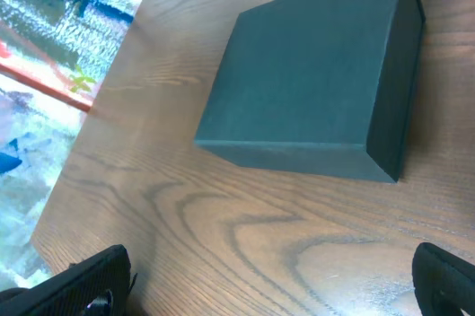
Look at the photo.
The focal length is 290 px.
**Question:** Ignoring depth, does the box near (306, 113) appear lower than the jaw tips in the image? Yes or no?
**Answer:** No

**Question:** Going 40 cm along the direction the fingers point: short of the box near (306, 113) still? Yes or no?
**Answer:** No

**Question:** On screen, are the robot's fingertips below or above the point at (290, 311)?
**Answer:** Above

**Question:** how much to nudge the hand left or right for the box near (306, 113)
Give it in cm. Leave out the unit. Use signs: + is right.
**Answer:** +3.2

